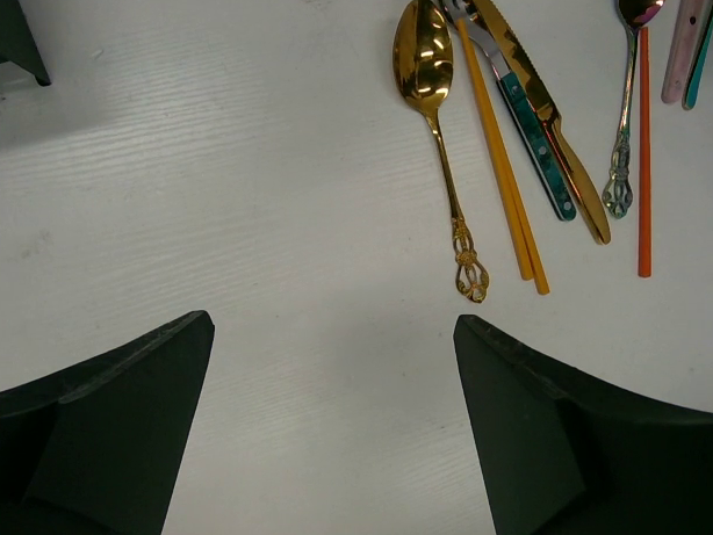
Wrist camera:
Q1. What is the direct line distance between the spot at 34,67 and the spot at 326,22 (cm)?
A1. The distance from the spot at 34,67 to the spot at 326,22 is 17.1 cm.

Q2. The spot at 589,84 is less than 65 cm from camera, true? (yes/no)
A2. Yes

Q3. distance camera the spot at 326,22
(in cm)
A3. The depth at the spot at 326,22 is 28.9 cm.

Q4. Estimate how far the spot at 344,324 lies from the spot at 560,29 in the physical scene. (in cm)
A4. The actual distance between the spot at 560,29 and the spot at 344,324 is close to 25.9 cm.

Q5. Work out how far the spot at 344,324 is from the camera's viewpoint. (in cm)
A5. The spot at 344,324 appears at a camera distance of 31.7 cm.

